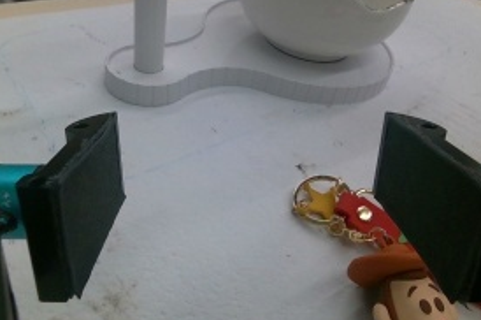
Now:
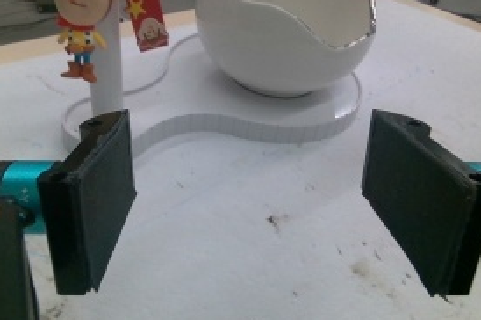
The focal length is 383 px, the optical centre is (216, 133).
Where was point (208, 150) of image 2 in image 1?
[241, 102]
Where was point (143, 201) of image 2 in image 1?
[179, 140]
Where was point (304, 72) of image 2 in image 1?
[340, 34]
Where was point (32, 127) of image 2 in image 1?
[76, 69]
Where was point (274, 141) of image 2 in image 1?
[305, 100]
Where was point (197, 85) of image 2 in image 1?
[233, 43]
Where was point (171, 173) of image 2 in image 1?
[205, 119]
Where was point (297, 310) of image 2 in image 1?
[322, 244]
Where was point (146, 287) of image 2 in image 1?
[182, 211]
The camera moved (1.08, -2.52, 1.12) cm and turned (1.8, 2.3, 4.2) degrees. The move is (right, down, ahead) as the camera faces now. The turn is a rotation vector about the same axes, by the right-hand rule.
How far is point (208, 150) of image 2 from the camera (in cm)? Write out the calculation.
Match in image 1: (241, 102)
Lens distortion: small
Without the rotation = (241, 102) rotated by (-1.8, -2.3, -4.2) degrees = (224, 113)
Shift in y = 113 − 150 = -37 px
Pixels from centre = 113 − 133 = -20 px
Depth = (focal length × move down − pixels from centre × move ahead) / shift = (383 × (-2.52) − (-20) × 1.12) / (-37) = (-965.16 − (-22.4)) / (-37) = -942.76 / (-37) = 25.5 cm
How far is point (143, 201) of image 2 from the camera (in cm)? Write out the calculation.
Match in image 1: (179, 140)
Lens distortion: small
Without the rotation = (179, 140) rotated by (-1.8, -2.3, -4.2) degrees = (164, 155)
Shift in y = 155 − 201 = -46 px
Pixels from centre = 155 − 133 = 22 px
Depth = (focal length × move down − pixels from centre × move ahead) / shift = (383 × (-2.52) − 22 × 1.12) / (-46) = (-965.16 − 24.64) / (-46) = -989.8 / (-46) = 21.5 cm
